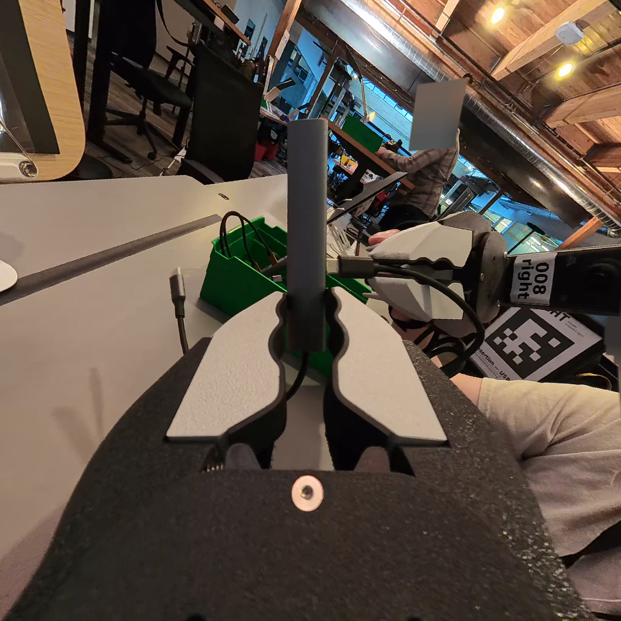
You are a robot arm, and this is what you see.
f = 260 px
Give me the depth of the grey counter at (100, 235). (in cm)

39.1cm

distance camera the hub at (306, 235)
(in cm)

13.5cm

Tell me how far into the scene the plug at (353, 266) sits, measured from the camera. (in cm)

14.3cm

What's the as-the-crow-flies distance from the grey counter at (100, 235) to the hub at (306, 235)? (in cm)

41.1cm

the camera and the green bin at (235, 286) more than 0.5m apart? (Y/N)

N

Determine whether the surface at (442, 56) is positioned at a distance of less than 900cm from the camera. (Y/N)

Y

